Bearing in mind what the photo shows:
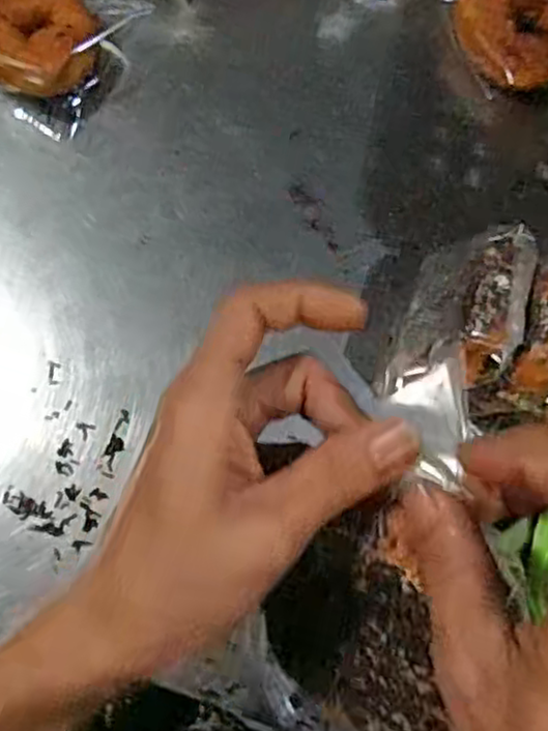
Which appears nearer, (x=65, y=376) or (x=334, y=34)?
(x=65, y=376)

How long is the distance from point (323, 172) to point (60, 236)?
0.644 ft

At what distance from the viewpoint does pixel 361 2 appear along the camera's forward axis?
0.567m

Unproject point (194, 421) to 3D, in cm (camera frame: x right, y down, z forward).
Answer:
(-2.4, 1.7, 22.0)

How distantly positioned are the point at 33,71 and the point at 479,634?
456 mm

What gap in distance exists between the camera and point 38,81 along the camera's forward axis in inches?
19.63

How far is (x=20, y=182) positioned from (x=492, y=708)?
1.437ft

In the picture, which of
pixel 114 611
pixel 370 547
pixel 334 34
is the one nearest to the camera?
pixel 114 611

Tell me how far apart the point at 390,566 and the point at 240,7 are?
0.472 metres

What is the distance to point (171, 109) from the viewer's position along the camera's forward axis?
531mm

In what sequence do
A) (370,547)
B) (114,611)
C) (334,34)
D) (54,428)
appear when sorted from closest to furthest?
(114,611), (370,547), (54,428), (334,34)

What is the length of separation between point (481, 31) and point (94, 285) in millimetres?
342

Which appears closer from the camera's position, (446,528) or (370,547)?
(446,528)

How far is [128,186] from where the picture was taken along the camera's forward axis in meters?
0.512

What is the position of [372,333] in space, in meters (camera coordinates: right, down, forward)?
(0.065, -0.022, 0.495)

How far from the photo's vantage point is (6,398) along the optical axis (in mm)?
473

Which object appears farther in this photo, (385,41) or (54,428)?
(385,41)

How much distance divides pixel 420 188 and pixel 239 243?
14.2 cm

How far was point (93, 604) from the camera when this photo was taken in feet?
0.749

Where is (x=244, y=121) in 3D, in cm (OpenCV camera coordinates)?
(-2.2, -18.4, 54.2)

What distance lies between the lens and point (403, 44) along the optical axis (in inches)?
22.97

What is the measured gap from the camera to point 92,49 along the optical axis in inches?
19.95

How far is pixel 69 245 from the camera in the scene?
496mm
